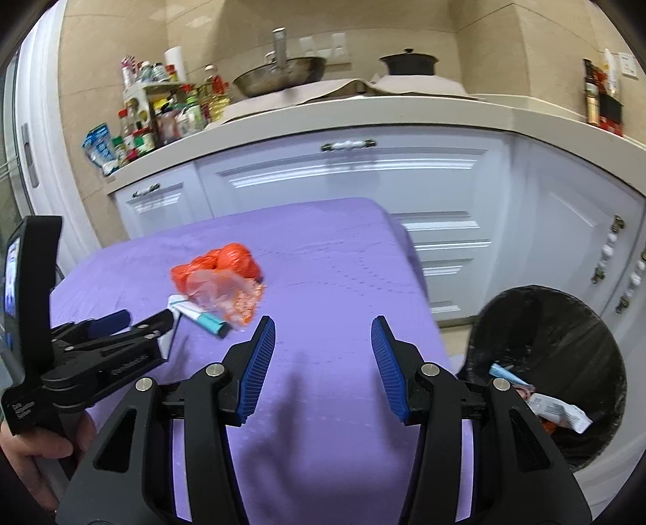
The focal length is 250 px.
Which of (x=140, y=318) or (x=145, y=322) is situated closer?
(x=145, y=322)

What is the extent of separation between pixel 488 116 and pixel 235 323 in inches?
24.02

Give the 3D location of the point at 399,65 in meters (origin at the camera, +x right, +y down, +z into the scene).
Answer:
(0.232, -0.601, 0.566)

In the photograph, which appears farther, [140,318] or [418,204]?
[418,204]

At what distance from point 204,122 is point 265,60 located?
42.4 centimetres

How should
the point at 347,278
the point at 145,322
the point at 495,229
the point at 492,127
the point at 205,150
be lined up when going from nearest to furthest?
the point at 145,322
the point at 347,278
the point at 492,127
the point at 205,150
the point at 495,229

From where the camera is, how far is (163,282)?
0.29 metres

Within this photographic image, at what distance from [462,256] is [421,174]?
279mm

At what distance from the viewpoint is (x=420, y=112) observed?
425mm

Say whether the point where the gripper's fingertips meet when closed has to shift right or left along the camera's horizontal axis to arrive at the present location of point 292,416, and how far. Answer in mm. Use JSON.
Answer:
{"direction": "left", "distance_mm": 21}

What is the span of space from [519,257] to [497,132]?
1.046 feet

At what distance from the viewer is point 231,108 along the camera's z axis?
2.036 ft

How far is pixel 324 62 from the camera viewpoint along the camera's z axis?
0.62 metres

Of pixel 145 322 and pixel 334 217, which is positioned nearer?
pixel 145 322

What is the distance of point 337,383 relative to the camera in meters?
0.15

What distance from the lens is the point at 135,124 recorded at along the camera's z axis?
0.58 m

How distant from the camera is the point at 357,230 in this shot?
1.049ft

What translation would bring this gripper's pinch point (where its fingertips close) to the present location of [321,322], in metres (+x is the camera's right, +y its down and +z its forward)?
(-0.004, 0.014, 0.070)

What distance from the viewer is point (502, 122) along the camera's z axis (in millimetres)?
395

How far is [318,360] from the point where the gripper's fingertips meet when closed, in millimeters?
53

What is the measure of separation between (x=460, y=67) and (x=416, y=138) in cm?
73.9

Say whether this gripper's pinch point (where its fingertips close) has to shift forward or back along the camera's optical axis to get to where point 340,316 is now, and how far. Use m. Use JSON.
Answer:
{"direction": "forward", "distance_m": 0.072}

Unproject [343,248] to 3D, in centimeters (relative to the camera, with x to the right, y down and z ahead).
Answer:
(2.2, -1.3, 28.6)

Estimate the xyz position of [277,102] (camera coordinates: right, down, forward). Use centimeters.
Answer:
(-12.7, -42.7, 56.7)

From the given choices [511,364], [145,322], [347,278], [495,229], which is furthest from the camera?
[495,229]

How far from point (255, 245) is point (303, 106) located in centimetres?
32.6

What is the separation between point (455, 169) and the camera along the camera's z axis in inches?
19.71
